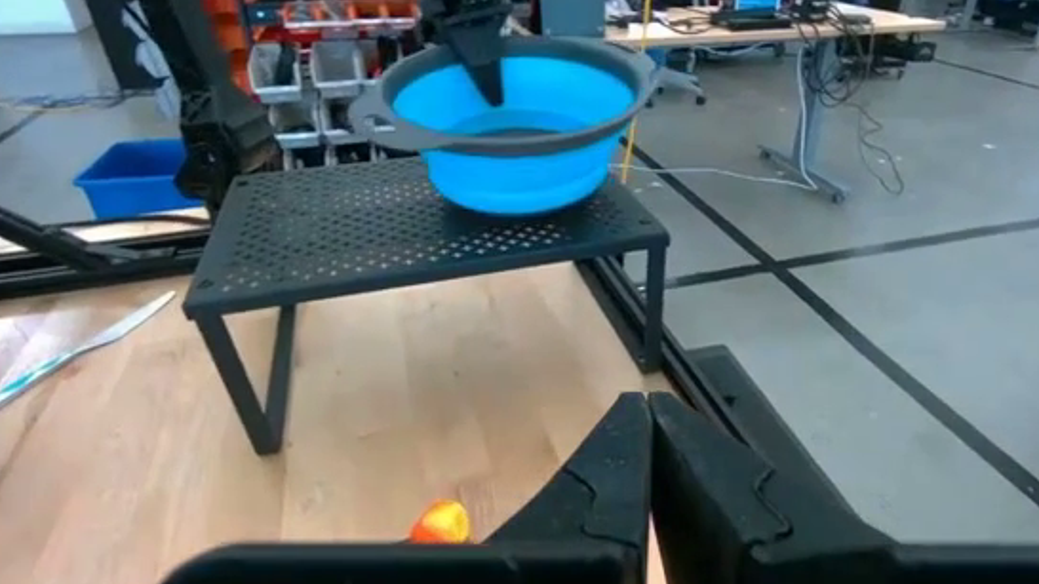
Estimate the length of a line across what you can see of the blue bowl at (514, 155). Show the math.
Actual size ~ 18.5 cm
Opposite edges: (354, 126), (627, 126)
Size in the image = 627 - 354 = 273 px
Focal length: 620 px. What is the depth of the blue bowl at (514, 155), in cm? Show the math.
Depth = focal length * actual size / size in the image = 620 * 18.5 / 273 = 42.0 cm
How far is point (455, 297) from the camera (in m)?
0.635
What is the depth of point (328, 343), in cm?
56.6
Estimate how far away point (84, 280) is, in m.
0.635
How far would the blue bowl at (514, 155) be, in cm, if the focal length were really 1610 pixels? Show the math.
Depth = focal length * actual size / size in the image = 1610 * 18.5 / 273 = 109.1 cm
